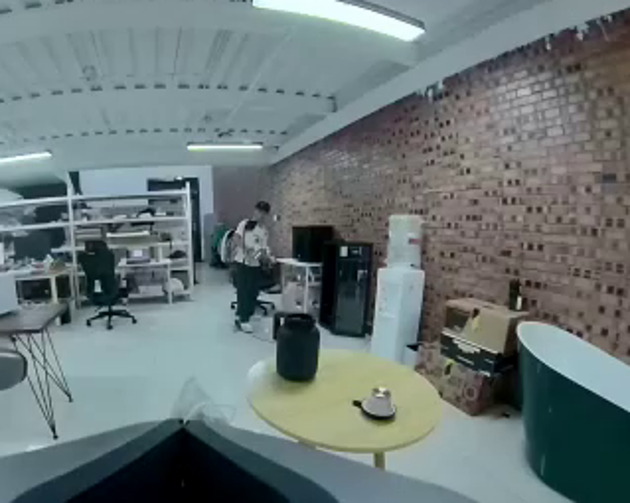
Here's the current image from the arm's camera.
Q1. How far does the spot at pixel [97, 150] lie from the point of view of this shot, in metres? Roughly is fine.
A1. ~3.9m

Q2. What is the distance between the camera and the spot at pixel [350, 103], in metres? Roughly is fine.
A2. ~3.7m

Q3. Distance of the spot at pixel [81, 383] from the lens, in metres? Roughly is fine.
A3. ~1.7m

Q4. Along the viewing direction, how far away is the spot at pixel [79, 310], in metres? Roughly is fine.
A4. ~3.4m

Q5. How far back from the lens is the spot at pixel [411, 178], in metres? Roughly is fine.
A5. ~3.0m

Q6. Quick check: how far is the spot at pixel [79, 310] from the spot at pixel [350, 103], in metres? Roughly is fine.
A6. ~4.7m

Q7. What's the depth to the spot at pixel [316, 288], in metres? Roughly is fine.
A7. ~3.9m

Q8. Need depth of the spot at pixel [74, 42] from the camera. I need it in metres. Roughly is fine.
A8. ~1.7m

